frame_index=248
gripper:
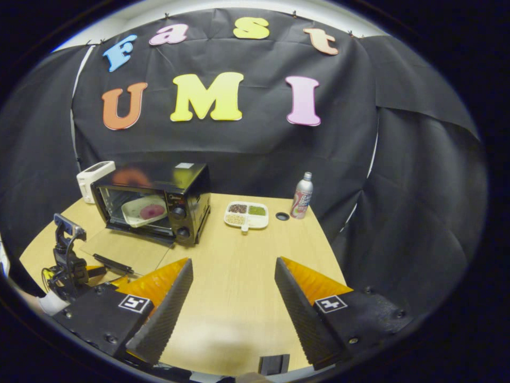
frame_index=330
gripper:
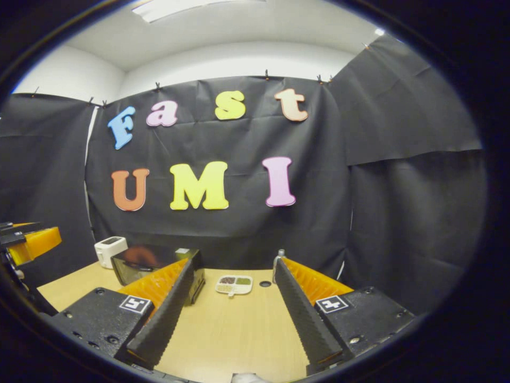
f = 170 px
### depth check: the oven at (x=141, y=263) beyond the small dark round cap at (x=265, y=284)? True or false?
false

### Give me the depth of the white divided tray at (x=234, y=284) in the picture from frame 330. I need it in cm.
64.5 cm

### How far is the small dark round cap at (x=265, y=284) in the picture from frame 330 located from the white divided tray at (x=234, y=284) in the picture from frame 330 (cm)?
14.2 cm

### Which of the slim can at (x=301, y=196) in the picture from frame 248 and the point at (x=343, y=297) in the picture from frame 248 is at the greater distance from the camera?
the slim can at (x=301, y=196) in the picture from frame 248

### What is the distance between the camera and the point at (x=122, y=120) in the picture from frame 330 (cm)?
93.2 cm

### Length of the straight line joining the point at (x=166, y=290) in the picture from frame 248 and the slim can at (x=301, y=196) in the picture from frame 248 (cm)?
56.7 cm

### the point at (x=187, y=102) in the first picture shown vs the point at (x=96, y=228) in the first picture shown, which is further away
the point at (x=187, y=102) in the first picture shown

